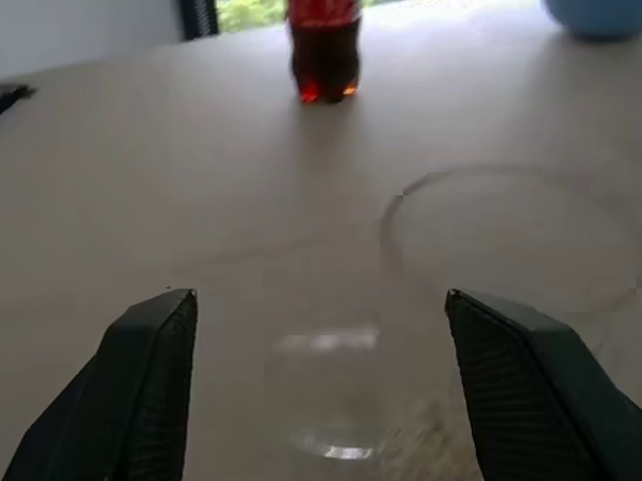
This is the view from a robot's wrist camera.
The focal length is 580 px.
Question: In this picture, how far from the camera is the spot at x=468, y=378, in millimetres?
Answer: 98 mm.

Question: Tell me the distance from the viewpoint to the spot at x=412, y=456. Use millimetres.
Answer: 216 mm.

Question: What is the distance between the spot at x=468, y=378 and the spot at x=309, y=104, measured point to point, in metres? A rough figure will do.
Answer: 0.41 m.

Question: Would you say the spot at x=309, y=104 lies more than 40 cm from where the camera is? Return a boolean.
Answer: True

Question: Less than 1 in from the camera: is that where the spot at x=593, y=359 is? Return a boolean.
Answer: False

